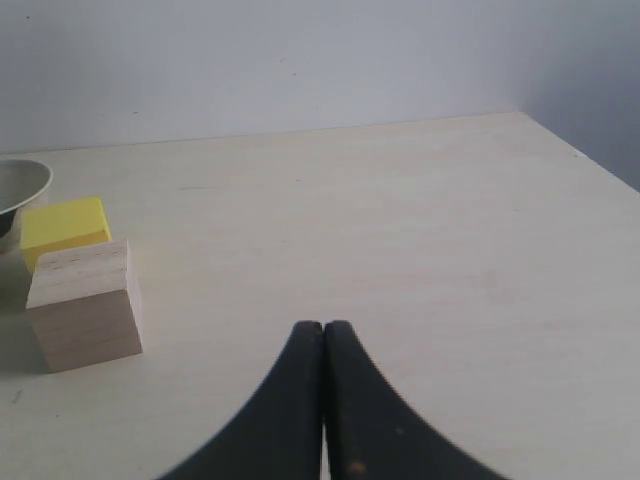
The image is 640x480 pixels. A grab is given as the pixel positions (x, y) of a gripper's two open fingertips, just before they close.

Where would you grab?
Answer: [[27, 340], [150, 278]]

